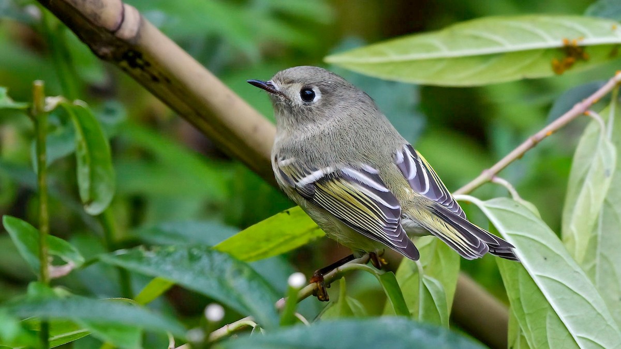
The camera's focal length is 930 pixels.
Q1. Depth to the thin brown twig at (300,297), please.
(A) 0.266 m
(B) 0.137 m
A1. A

